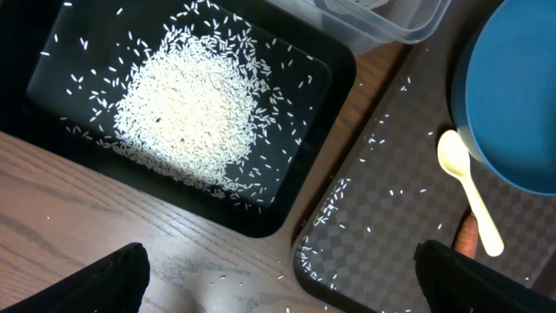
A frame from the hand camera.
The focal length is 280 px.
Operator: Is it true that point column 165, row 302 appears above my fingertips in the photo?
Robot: no
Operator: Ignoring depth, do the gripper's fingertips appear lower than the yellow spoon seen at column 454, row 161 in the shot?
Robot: yes
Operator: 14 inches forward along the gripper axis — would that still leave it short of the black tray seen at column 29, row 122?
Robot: no
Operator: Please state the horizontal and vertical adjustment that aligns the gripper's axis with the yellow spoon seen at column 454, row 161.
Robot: right 7.2 inches / down 2.4 inches
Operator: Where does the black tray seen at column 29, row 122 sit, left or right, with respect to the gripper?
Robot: left
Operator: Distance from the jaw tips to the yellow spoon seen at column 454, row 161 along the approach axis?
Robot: 7.5 inches
